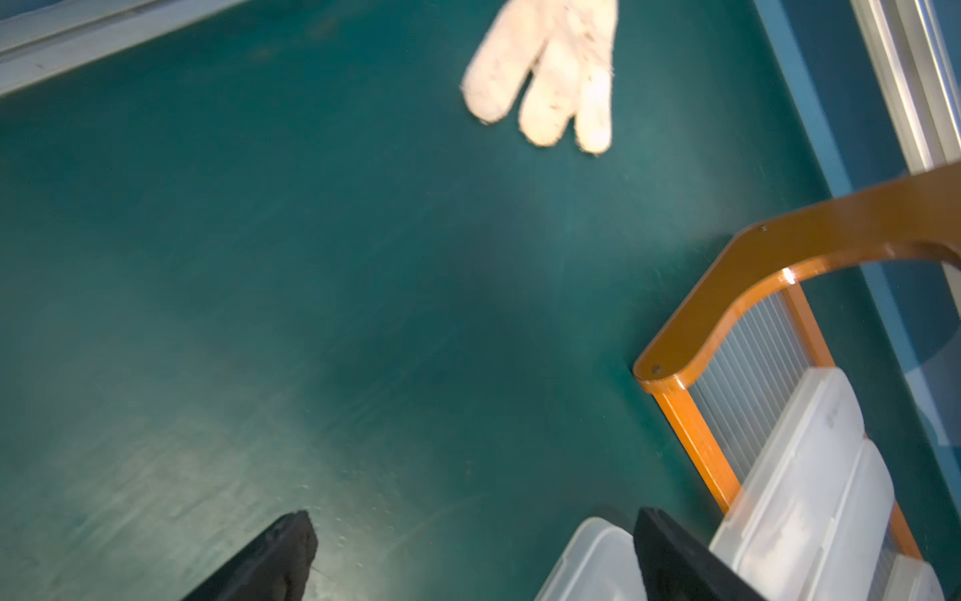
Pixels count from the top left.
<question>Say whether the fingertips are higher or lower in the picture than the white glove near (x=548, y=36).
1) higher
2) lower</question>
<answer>2)</answer>
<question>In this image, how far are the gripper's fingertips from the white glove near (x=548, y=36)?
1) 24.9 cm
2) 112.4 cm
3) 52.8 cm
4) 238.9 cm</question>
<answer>1)</answer>
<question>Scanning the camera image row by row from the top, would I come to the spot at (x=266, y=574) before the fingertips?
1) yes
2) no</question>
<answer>2)</answer>
